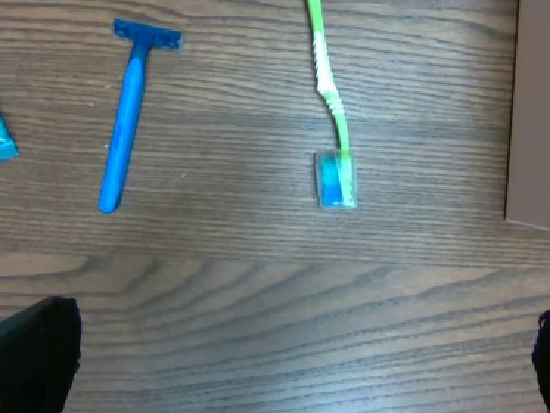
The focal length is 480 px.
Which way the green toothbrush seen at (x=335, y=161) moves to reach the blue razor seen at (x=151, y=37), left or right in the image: left.
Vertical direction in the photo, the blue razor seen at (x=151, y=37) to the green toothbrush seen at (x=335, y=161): down.
